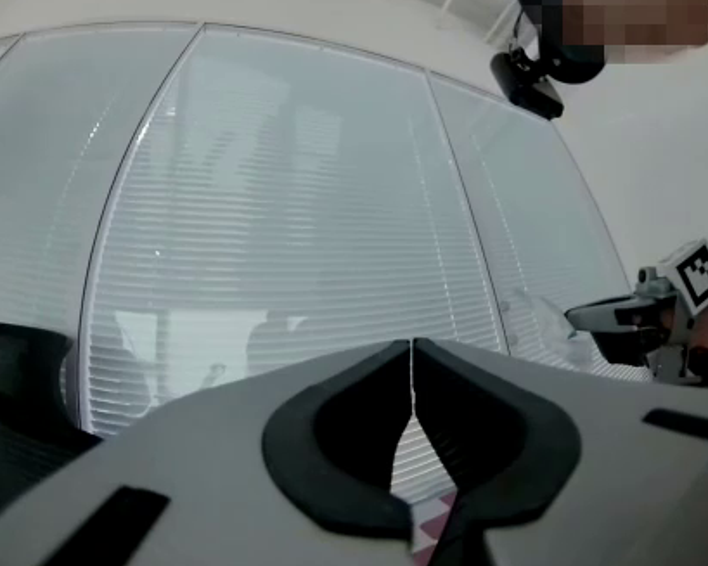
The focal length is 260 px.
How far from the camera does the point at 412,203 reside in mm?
783

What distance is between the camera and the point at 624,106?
877mm

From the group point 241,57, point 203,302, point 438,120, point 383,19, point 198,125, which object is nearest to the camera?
point 203,302

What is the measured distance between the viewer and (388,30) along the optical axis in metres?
1.037

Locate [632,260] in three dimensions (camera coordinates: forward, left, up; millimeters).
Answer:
(1011, -1614, 34)

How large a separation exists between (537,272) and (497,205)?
31.3 centimetres

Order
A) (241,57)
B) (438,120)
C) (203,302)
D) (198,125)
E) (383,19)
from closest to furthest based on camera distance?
(203,302) < (198,125) < (241,57) < (438,120) < (383,19)

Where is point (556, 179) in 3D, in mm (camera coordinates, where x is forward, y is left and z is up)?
(1072, -1103, 533)

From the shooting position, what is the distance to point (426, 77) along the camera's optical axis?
3.269 ft

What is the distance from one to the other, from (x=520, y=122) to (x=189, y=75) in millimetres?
1672

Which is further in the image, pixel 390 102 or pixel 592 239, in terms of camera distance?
pixel 592 239

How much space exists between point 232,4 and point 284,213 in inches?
47.44

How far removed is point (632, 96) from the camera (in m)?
0.796

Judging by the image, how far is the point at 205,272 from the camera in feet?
1.939

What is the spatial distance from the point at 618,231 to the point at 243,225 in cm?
191.9

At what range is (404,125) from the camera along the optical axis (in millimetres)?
863

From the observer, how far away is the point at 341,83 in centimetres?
83.7

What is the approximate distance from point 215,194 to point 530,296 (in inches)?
41.01

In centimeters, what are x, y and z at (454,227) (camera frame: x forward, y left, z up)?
(80.2, -32.9, 17.7)

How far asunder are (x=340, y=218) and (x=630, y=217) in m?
1.746

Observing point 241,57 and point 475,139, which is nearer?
point 241,57

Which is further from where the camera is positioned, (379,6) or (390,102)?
(379,6)

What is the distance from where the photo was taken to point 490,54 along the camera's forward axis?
4.351 ft
